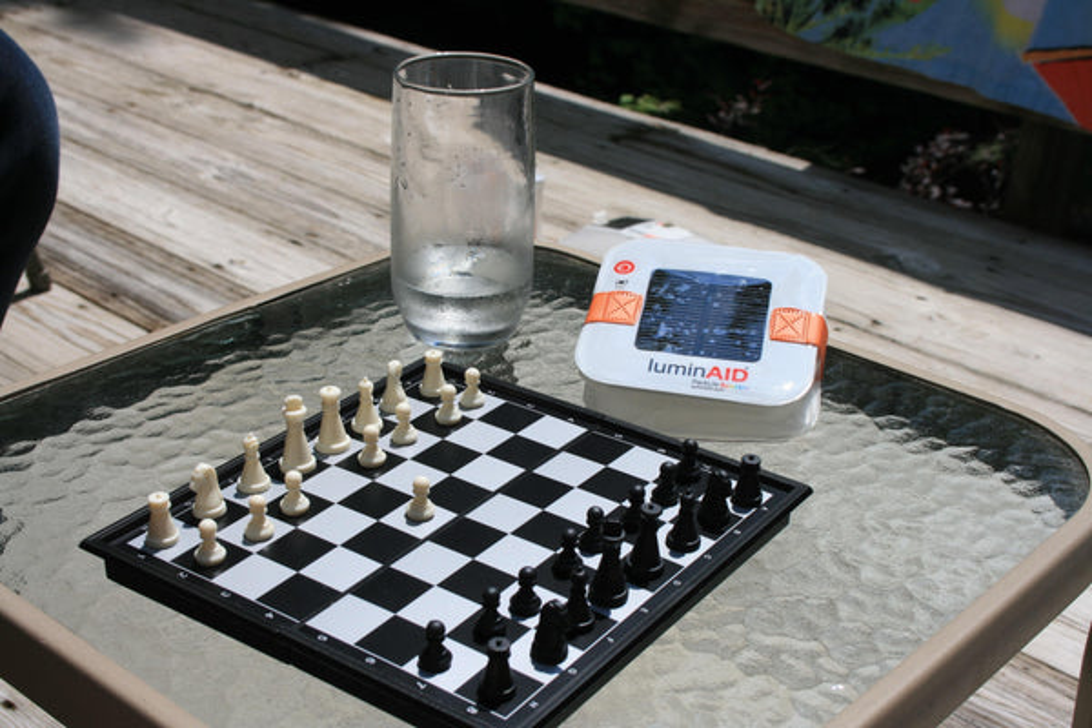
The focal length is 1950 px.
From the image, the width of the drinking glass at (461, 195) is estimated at 7.3 cm.
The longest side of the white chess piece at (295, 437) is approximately 3.6 cm.
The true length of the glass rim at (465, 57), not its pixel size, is 7.1 cm.
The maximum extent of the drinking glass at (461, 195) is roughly 15.2 cm.
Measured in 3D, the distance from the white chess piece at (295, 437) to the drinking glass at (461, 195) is 16.1 cm.
